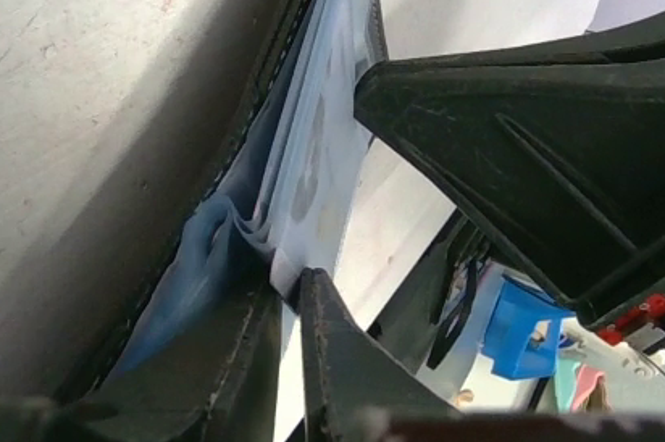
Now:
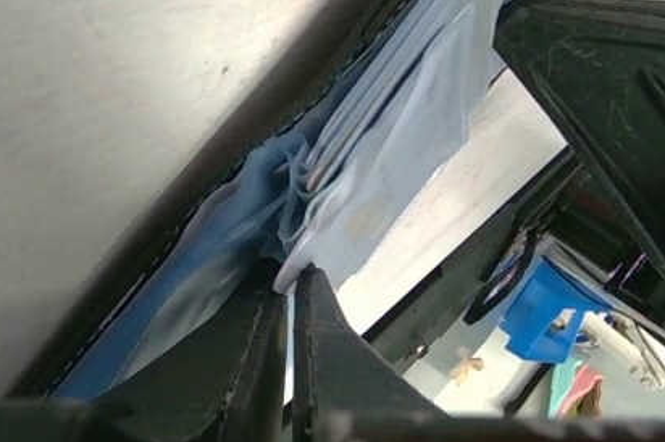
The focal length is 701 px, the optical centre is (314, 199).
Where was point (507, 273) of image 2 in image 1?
[456, 310]
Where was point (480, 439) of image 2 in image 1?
on the gripper
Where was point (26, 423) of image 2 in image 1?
on the gripper
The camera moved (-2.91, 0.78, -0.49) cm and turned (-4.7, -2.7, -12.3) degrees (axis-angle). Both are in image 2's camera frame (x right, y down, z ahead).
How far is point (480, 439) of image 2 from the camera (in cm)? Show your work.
Match in image 1: it moves with the camera, so can't triangulate
Depth ≈ 3.2 cm
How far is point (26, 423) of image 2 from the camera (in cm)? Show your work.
Match in image 1: it moves with the camera, so can't triangulate
Depth ≈ 3.3 cm
